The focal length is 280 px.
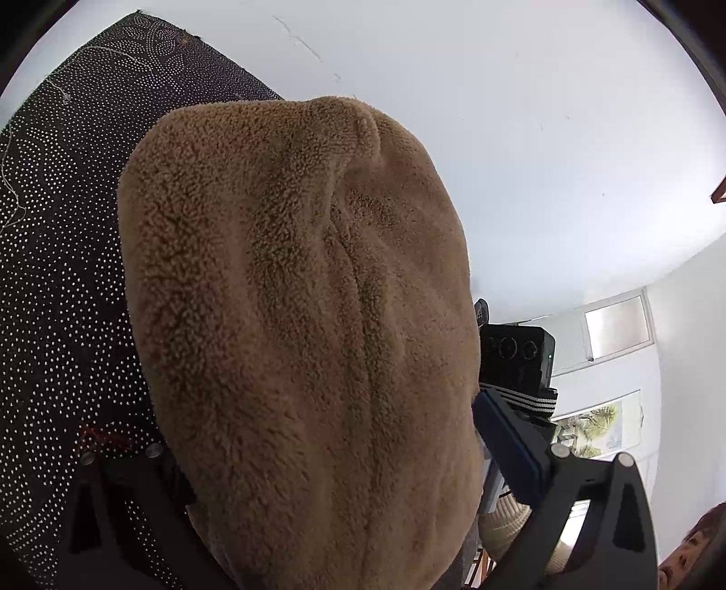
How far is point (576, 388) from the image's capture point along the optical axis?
8.239 ft
